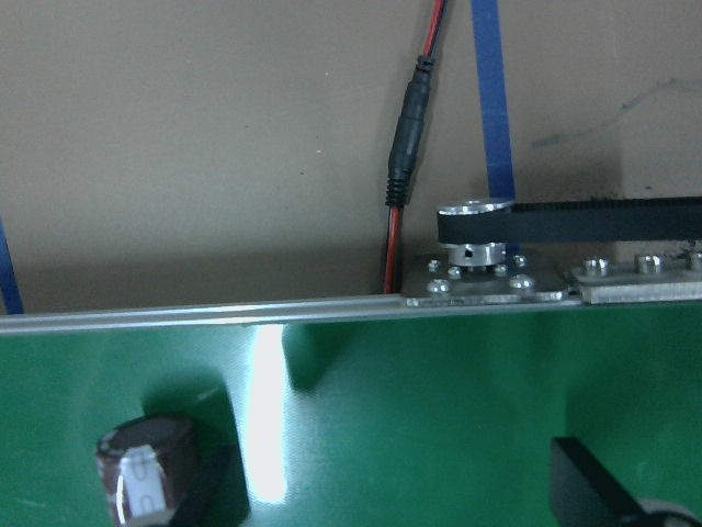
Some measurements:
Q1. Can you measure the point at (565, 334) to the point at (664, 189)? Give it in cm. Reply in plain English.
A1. The point at (565, 334) and the point at (664, 189) sit about 9.2 cm from each other.

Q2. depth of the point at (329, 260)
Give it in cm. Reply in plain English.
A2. In camera coordinates, the point at (329, 260) has a depth of 22.3 cm.

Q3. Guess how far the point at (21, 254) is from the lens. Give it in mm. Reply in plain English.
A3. Measured from the camera, the point at (21, 254) is 250 mm away.

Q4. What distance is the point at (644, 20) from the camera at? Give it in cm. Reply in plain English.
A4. The estimated depth of the point at (644, 20) from the camera is 18.7 cm.

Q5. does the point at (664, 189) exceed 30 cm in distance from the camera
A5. no

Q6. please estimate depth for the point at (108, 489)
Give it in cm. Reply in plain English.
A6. From the lens, the point at (108, 489) is about 16.5 cm away.

